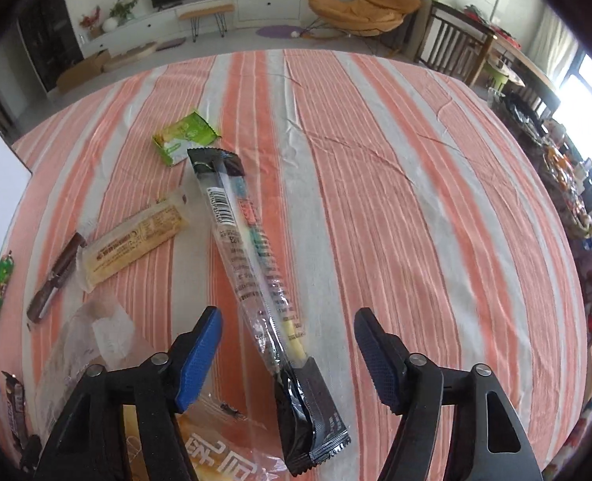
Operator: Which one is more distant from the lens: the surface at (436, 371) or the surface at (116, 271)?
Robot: The surface at (116, 271).
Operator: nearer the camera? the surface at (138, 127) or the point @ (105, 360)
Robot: The point @ (105, 360).
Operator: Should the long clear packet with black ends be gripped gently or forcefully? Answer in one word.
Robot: Gently
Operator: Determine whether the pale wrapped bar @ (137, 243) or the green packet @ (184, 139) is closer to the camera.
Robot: The pale wrapped bar.
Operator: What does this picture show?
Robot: A gripper with two dark fingers and blue pads is held over a striped cloth with several wrapped packets on it, including a long clear one with black ends, in a cluttered room.
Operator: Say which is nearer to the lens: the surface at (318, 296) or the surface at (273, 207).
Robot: The surface at (318, 296).
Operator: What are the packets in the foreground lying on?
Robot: A striped cloth
